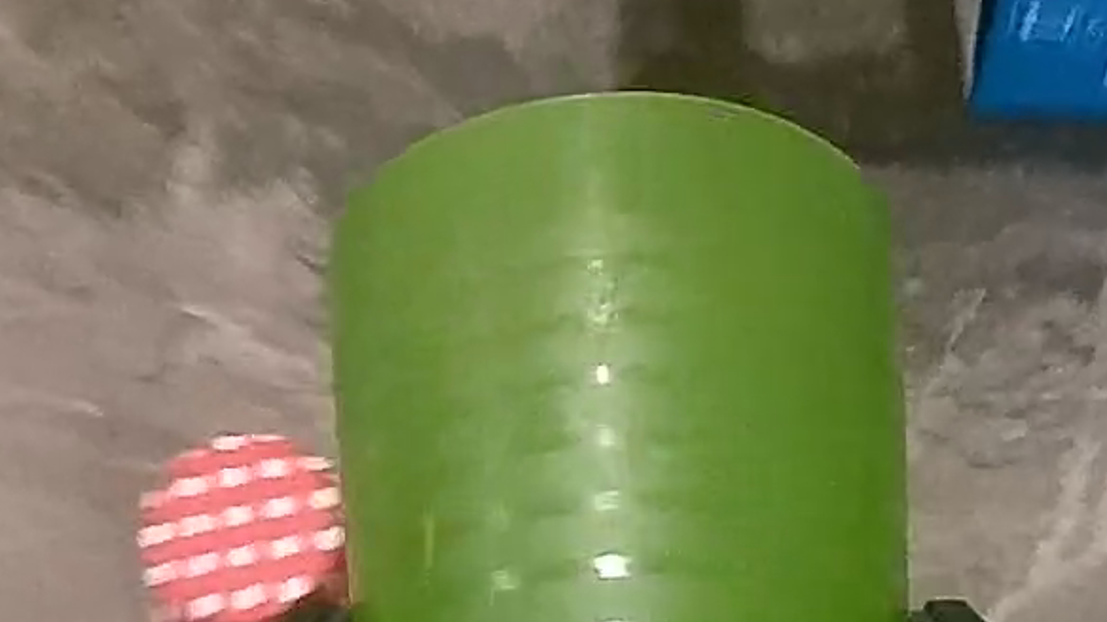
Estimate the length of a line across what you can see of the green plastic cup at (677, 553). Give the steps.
Real size ≈ 5.3 cm
Edge pixels: (350, 566), (908, 545)
Size in pixels = √((908 − 350)² + (566 − 545)²) = 558 px
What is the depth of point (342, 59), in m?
0.333
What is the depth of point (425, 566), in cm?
12.4
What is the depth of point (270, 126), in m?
0.323
